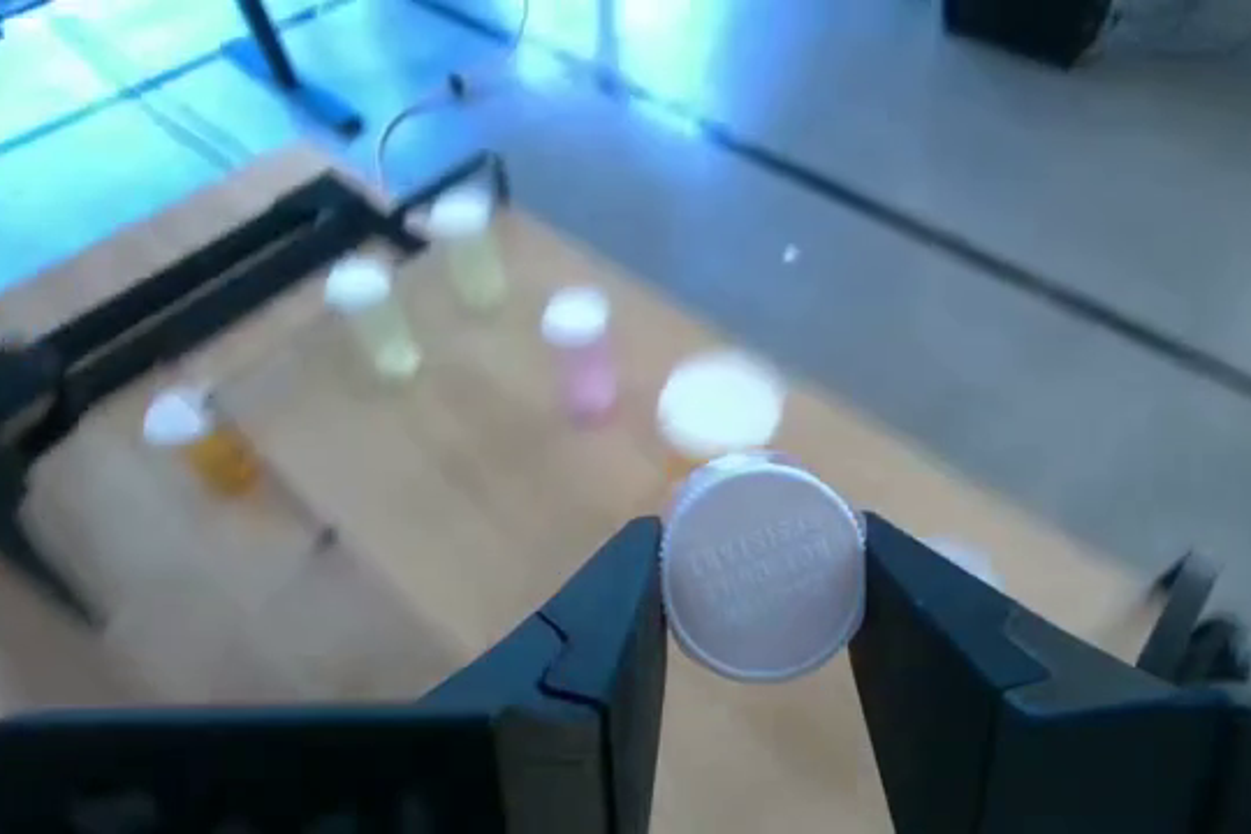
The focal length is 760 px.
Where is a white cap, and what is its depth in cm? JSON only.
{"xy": [721, 406], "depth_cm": 28.0}
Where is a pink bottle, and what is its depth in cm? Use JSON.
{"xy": [575, 313], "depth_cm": 31.7}
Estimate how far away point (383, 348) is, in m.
0.361
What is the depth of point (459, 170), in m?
0.486
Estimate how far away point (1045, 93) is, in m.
2.305
